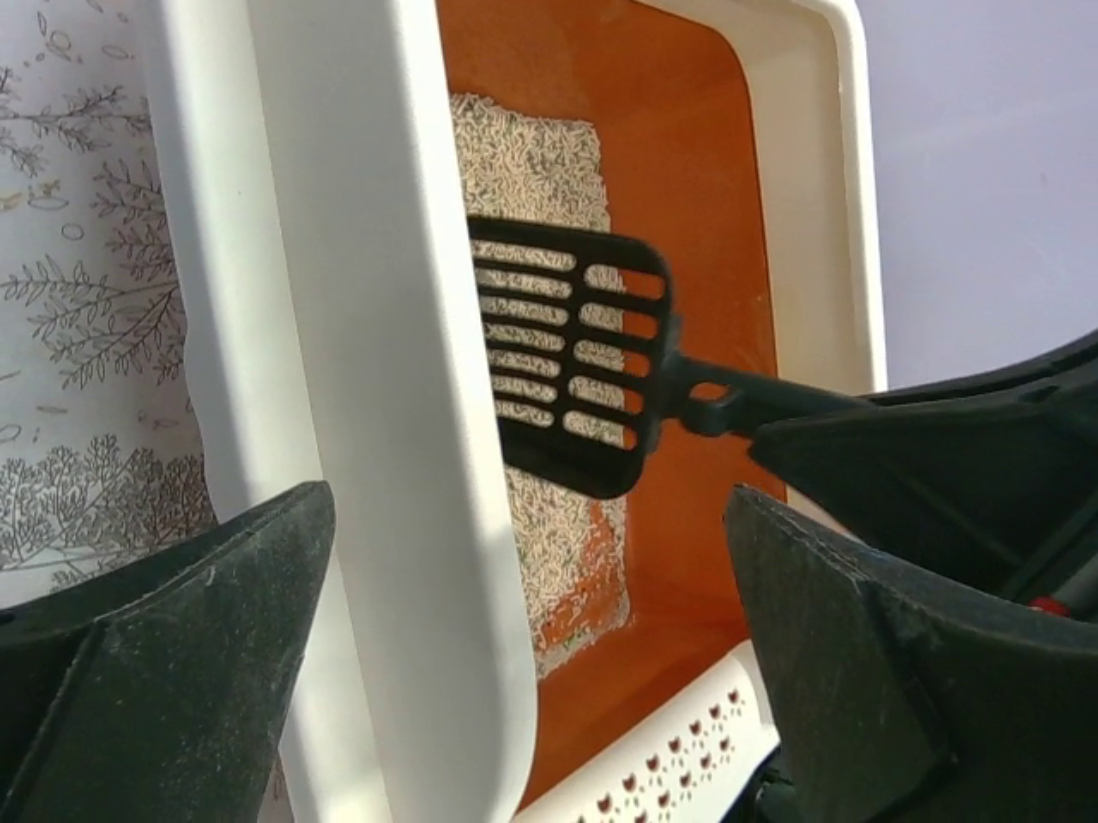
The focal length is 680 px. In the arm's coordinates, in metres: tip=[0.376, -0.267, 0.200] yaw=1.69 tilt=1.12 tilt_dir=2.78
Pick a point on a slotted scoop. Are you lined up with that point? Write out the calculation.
Slotted scoop: at (589, 367)
Where the gripper would land, going straight down: (499, 496)
Offset right in the picture ≈ 0.085 m
Offset up in the picture ≈ 0.041 m
Picture right, in the arm's axes = (cos(yaw), sin(yaw)) = (cos(1.69), sin(1.69)) = (-0.119, 0.993)
Picture up, in the arm's axes = (-sin(yaw), cos(yaw)) = (-0.993, -0.119)
Move = offset right × picture right + offset up × picture up = 0.085 × (-0.119, 0.993) + 0.041 × (-0.993, -0.119) = (-0.051, 0.080) m
Target = tip + move = (0.376, -0.267) + (-0.051, 0.080) = (0.325, -0.187) m
Length of the move = √((-0.051)² + 0.080²) = 0.095 m
Lined up (within 0.02 m)? 0.095 ≥ 0.02, so no
